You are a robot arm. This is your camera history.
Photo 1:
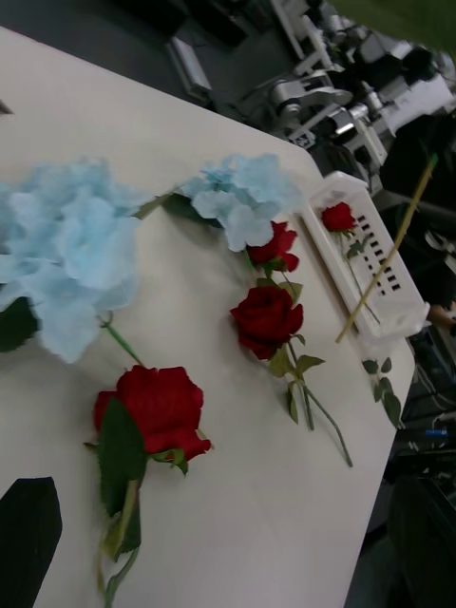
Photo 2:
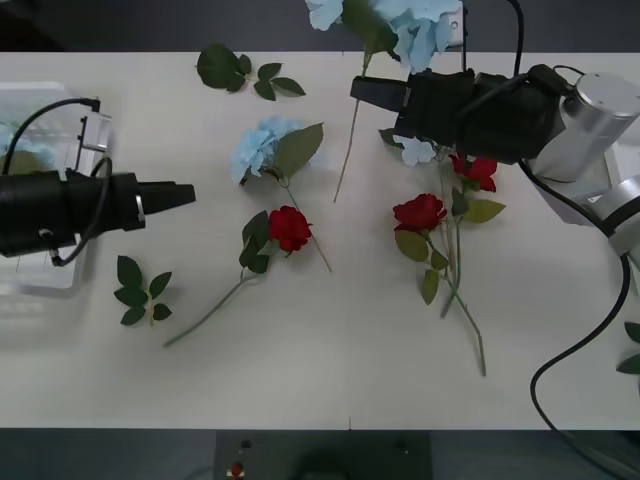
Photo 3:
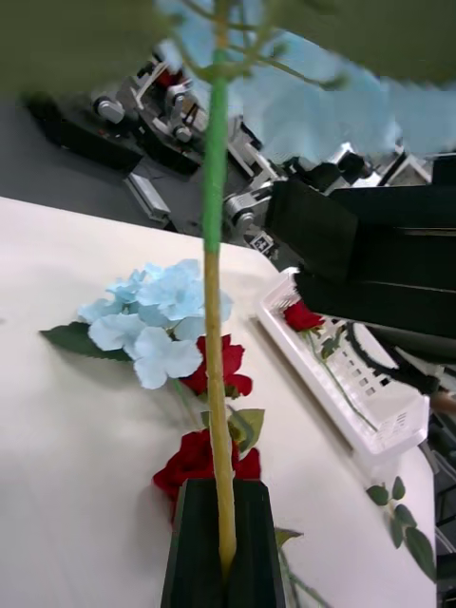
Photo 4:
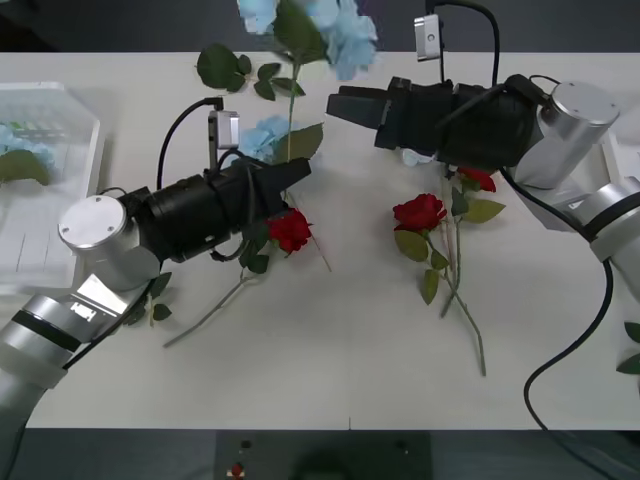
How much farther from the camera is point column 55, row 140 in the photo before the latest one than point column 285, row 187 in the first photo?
185.3 centimeters
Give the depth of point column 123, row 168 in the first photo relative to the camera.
about 43.9 centimeters
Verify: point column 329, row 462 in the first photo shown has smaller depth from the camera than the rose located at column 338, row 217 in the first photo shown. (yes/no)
yes
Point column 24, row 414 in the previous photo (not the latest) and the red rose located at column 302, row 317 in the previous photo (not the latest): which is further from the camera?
the red rose located at column 302, row 317 in the previous photo (not the latest)
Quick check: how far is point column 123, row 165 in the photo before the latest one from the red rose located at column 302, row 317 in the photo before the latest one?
about 239.2 centimeters
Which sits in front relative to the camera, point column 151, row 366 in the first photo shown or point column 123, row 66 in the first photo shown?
point column 151, row 366 in the first photo shown
